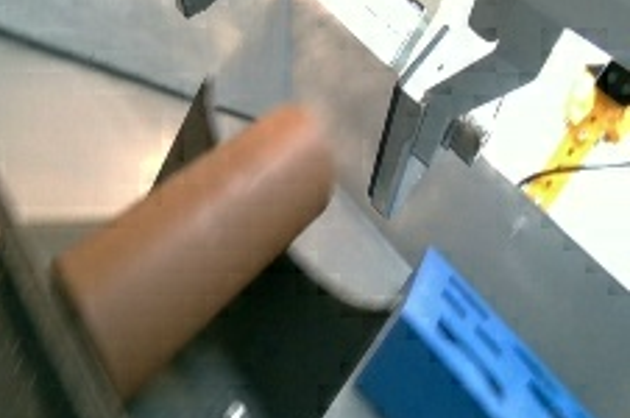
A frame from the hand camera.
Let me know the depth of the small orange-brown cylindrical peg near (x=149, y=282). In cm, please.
12.8cm
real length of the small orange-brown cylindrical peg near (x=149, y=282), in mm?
100mm
